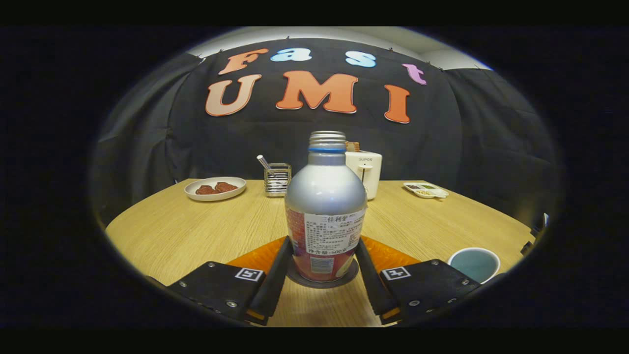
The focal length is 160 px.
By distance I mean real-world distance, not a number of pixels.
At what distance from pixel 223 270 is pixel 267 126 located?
2.293 feet

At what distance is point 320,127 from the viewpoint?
2.190ft

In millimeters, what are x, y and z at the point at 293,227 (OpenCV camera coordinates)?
(-18, 37, 114)

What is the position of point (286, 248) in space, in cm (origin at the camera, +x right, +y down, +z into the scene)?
(-2.6, 6.1, 12.0)

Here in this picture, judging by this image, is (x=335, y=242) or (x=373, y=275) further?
(x=335, y=242)

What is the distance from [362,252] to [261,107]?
0.73 metres

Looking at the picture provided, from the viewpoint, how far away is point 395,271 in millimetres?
69

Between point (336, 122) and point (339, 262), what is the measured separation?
0.67m

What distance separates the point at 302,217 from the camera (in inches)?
4.05

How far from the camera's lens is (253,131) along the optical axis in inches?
25.62

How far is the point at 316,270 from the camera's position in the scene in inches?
4.79

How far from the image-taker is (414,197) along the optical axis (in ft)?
1.51

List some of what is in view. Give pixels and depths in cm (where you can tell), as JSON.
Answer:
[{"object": "silver metal bottle", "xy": [325, 206], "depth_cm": 9.7}, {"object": "white cup", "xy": [474, 264]}, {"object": "wooden table", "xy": [172, 231]}, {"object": "orange mat", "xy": [255, 258], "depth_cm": 9.9}, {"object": "white plate", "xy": [215, 188]}, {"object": "dark round coaster", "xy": [322, 282]}]

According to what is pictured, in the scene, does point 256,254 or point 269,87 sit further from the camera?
point 269,87

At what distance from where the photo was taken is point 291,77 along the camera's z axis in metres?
0.57

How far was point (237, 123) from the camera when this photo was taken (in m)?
0.63

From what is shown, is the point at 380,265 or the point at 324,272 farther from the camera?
the point at 324,272

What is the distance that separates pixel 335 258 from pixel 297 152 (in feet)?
2.10
